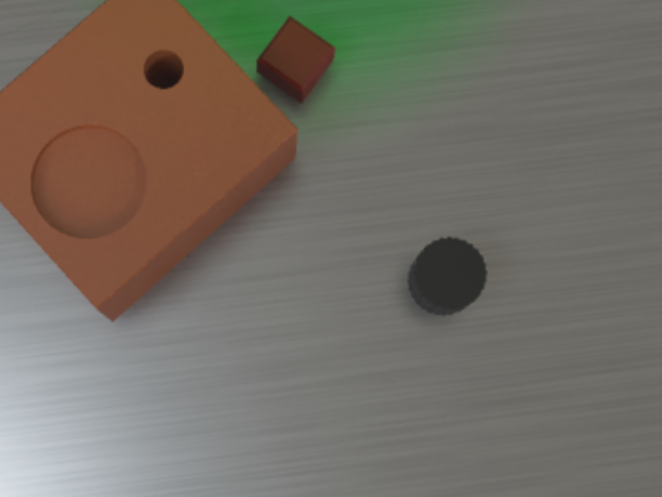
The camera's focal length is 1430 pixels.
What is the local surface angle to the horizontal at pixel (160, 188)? 0°
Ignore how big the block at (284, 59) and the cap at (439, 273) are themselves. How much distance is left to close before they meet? 2.4 inches
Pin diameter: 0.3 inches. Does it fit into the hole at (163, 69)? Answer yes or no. yes
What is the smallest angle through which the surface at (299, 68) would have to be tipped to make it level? 1°
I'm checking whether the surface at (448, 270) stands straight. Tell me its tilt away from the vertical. 90°
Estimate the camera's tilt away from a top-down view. 8°
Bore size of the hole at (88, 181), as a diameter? 1.3 inches
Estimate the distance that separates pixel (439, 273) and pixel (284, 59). 3.3 inches
